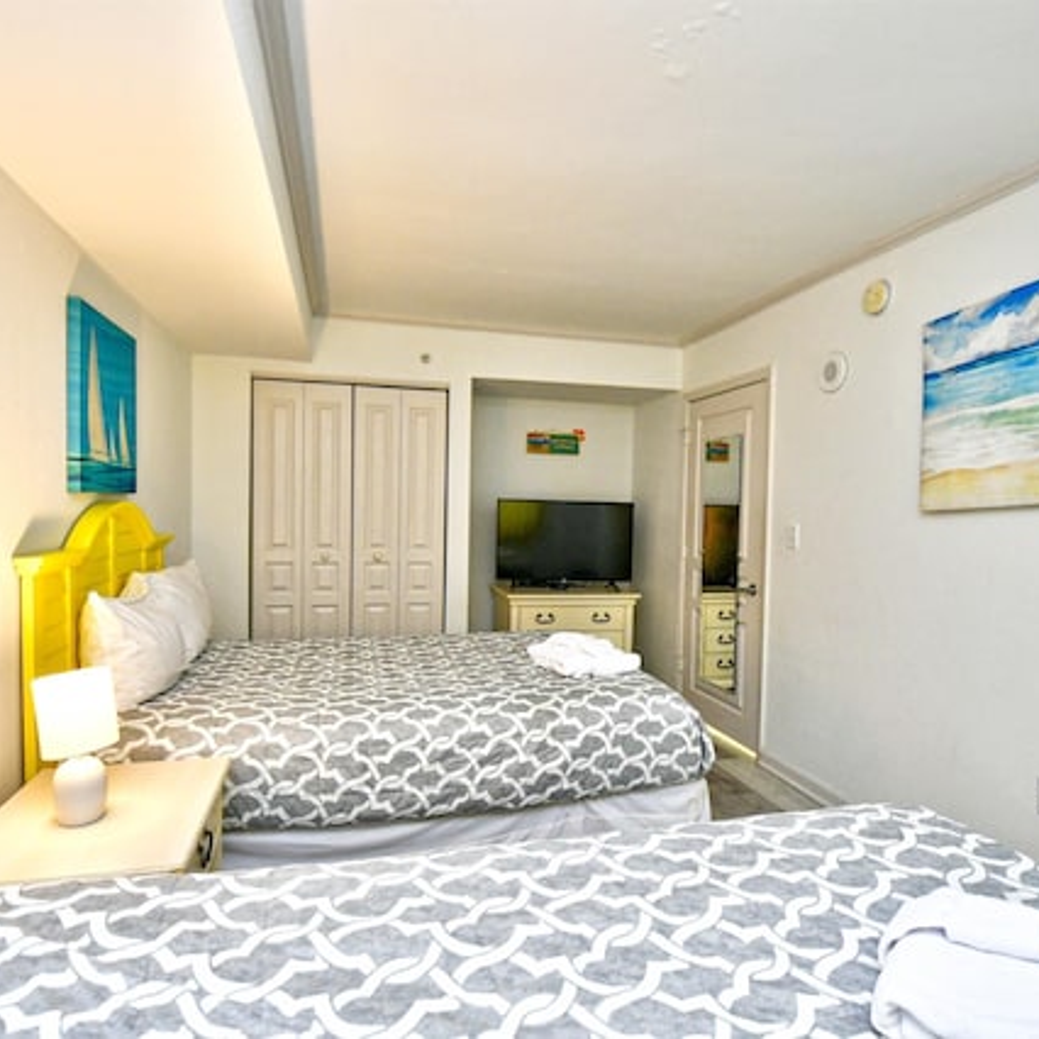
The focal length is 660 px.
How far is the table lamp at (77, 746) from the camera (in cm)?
157.5
